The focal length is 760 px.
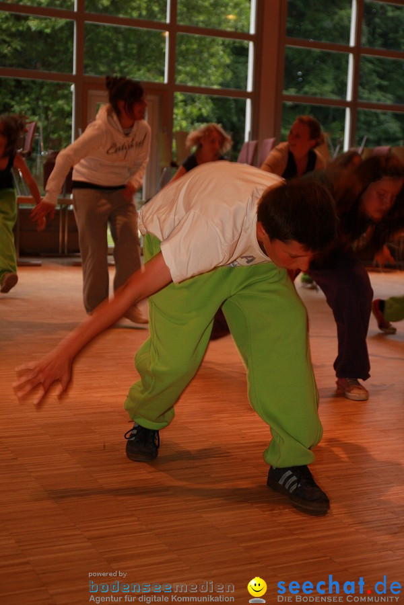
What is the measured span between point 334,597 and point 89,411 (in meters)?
1.58

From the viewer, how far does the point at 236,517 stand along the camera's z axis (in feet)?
6.81

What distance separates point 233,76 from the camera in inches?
426

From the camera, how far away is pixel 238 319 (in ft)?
7.77

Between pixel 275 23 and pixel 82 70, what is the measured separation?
9.53ft

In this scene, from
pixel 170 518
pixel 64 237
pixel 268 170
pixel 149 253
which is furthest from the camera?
pixel 64 237

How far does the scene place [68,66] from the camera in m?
9.91

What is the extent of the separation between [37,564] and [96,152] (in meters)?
3.31

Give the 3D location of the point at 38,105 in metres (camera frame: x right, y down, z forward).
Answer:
(-2.13, -2.56, 9.90)

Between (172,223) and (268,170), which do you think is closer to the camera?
(172,223)

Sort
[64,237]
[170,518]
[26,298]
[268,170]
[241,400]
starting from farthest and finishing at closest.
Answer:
[64,237], [26,298], [268,170], [241,400], [170,518]

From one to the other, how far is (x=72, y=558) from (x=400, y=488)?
3.56 ft

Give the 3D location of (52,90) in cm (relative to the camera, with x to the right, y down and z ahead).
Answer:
(-194, -277, 991)

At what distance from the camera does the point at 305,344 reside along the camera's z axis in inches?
88.0

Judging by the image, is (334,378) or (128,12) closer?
(334,378)

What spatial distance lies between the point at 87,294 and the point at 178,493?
269 centimetres

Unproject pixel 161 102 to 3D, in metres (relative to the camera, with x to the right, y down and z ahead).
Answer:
(-0.56, -2.75, 10.44)

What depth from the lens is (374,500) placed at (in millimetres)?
2248

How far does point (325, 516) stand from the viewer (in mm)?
2121

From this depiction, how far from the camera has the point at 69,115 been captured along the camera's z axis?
10.0m

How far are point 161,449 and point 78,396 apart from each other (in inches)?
29.2

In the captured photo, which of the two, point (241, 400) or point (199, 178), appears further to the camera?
point (241, 400)

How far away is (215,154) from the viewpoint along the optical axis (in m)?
5.34
